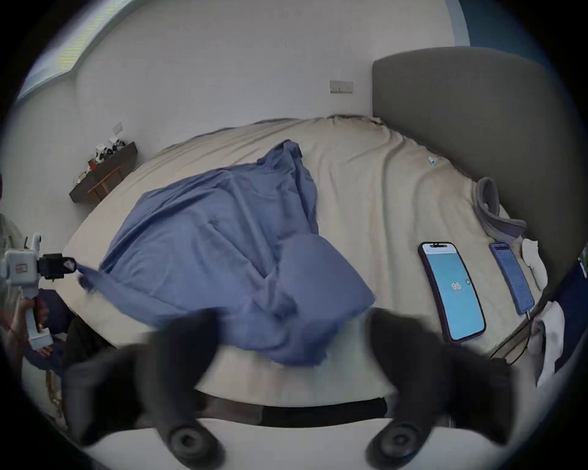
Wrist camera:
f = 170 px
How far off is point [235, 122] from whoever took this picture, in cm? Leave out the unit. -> 116.6
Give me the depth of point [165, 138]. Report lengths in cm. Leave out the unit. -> 117.4
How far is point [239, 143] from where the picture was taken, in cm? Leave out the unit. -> 72.8
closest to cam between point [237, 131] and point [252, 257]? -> point [252, 257]
